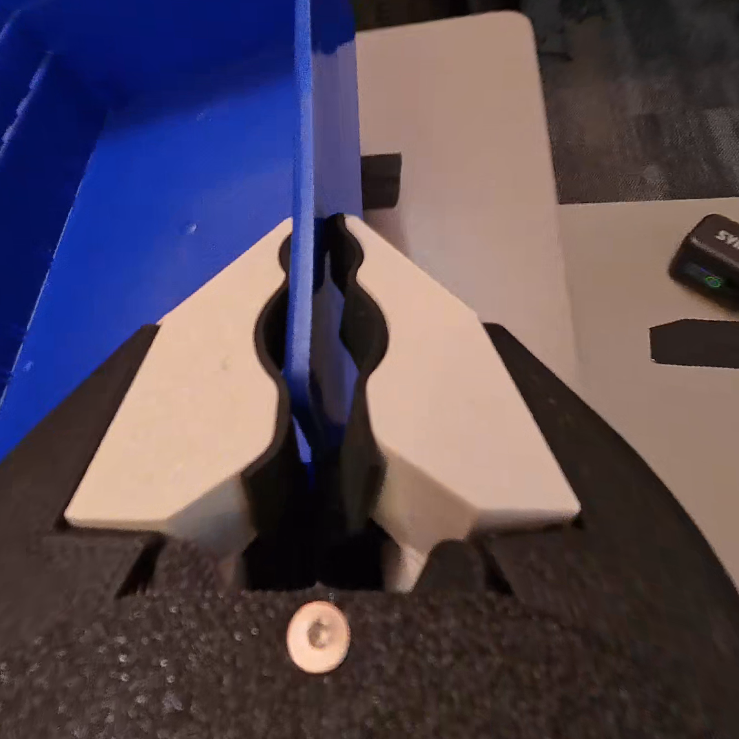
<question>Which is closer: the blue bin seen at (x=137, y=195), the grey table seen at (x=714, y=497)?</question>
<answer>It looks like the blue bin is nearer.</answer>
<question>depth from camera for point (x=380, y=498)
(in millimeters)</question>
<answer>Roughly 76 millimeters.</answer>
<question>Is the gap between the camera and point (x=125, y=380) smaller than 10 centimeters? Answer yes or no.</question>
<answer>Yes</answer>
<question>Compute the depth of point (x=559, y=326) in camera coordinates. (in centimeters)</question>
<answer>That's 28 centimeters.</answer>
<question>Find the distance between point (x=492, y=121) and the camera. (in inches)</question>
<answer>Roughly 13 inches from the viewpoint.</answer>
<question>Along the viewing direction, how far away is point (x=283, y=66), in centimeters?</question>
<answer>It's roughly 28 centimeters from the lens.</answer>
